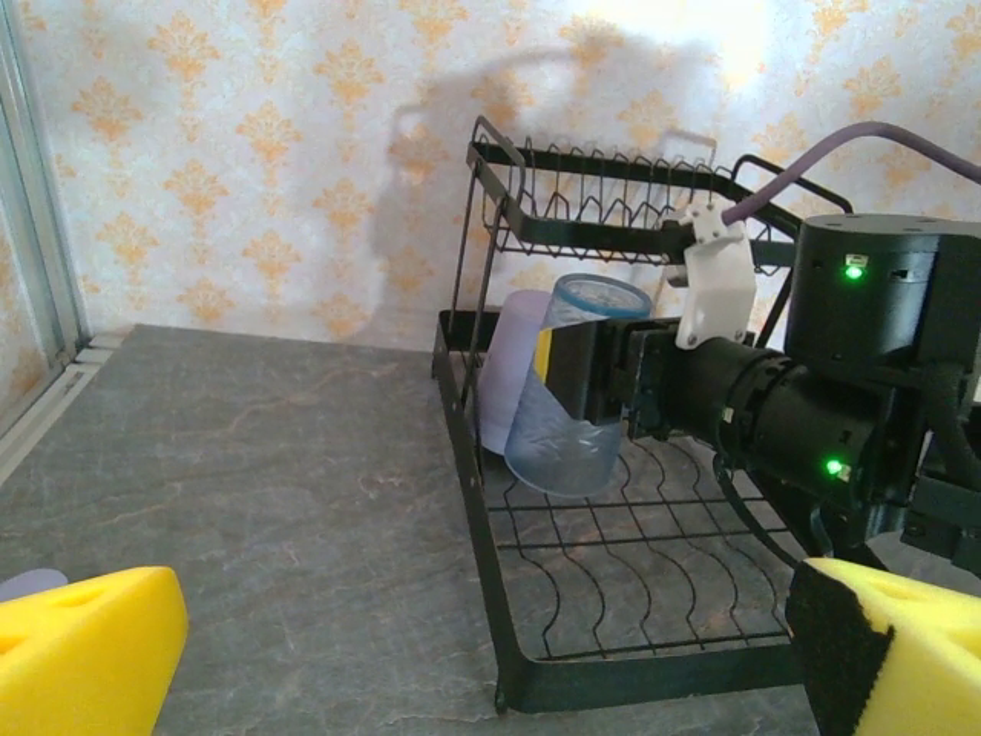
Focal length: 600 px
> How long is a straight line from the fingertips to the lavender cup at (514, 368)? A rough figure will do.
40 cm
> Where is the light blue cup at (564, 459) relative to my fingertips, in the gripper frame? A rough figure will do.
5 cm right, 16 cm down and 27 cm forward
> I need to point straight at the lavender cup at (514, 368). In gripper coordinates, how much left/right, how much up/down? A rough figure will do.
2 cm right and 14 cm down
